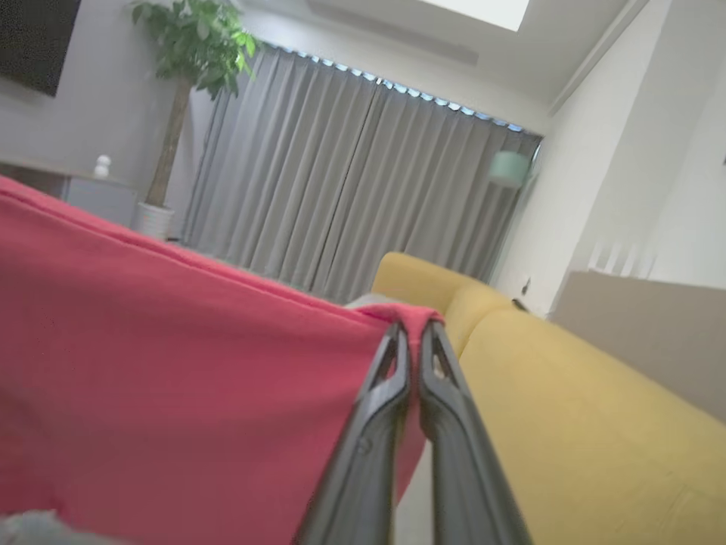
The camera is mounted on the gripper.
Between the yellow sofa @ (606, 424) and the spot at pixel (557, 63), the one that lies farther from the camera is the spot at pixel (557, 63).
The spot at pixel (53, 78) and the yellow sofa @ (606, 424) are 3.0 m apart.
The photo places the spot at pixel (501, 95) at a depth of 3.2 m.
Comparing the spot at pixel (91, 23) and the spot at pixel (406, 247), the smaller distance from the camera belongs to the spot at pixel (91, 23).
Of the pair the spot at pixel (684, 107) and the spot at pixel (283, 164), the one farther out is the spot at pixel (283, 164).
